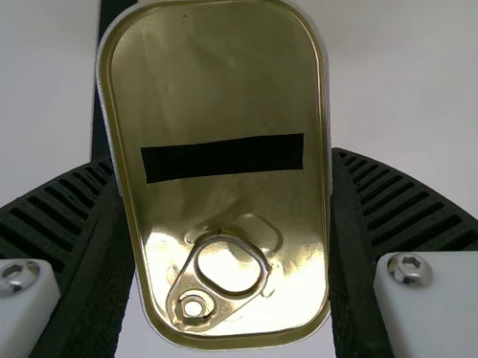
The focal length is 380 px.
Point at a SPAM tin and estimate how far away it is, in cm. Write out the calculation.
Position in the image: (213, 85)
Edges: (117, 180), (330, 166)
Size in the image = √((330 - 117)² + (180 - 166)²) = 213 px
Actual size ≈ 5.5 cm
Depth = focal length · actual size / size in the image = 380 · 5.5 / 213 = 9.8 cm
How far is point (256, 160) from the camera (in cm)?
9.6
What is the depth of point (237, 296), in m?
0.102
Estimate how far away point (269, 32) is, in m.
0.091
